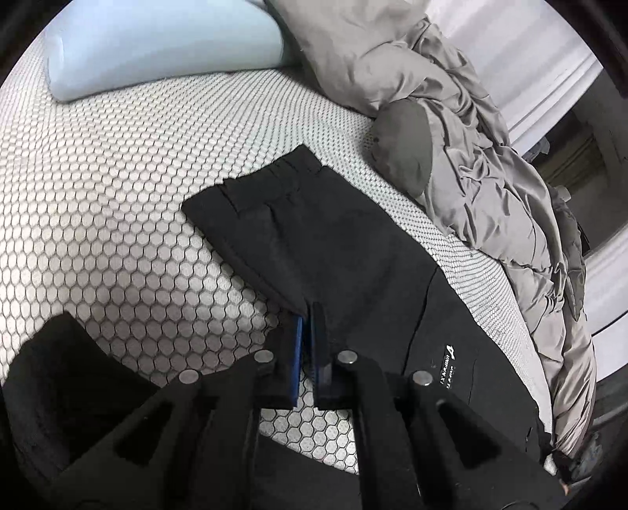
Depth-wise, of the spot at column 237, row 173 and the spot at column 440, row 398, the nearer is the spot at column 440, row 398.
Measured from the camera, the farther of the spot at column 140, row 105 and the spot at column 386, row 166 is the spot at column 386, row 166.
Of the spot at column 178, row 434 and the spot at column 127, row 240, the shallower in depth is the spot at column 178, row 434.
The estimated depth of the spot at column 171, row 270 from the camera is 5 in.
